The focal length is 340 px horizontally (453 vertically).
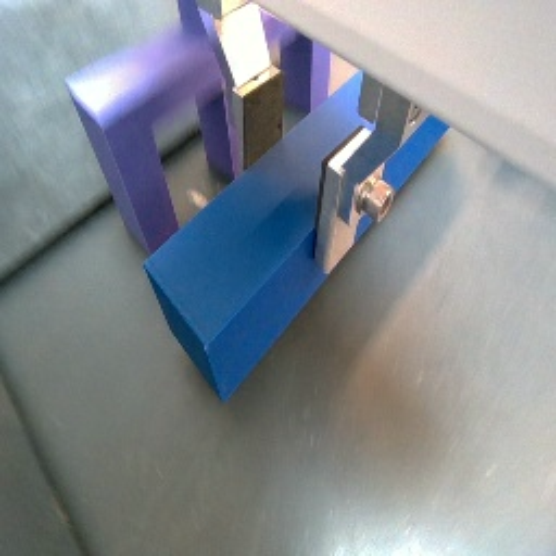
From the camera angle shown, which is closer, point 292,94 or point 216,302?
point 216,302

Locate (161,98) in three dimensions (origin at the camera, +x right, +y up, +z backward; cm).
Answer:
(-5.2, 6.4, -15.9)

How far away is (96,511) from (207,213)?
10.0 cm

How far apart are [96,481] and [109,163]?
0.346ft

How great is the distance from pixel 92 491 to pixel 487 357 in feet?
0.575

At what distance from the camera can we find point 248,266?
137 mm

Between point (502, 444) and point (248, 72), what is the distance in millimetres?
156

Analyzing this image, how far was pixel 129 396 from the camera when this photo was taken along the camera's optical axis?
153 mm

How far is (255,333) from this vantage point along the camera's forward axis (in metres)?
0.144

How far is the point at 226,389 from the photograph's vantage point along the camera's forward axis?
0.486ft

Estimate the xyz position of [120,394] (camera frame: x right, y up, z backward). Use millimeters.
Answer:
(-69, -39, -154)

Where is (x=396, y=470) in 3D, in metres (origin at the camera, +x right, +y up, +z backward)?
(0.049, -0.056, -0.133)

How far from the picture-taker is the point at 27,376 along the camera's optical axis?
0.160m

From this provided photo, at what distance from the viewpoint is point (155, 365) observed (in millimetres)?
159

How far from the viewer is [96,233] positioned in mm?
201

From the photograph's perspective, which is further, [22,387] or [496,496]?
[22,387]

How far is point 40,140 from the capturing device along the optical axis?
190 millimetres

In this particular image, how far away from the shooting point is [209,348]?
0.123m

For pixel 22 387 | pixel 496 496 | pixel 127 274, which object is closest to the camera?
pixel 496 496

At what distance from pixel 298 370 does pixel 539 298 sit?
12.3 centimetres

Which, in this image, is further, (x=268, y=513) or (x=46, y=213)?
(x=46, y=213)

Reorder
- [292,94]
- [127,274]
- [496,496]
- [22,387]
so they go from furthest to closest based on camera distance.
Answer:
[292,94] → [127,274] → [22,387] → [496,496]

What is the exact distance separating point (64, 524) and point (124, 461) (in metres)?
0.025
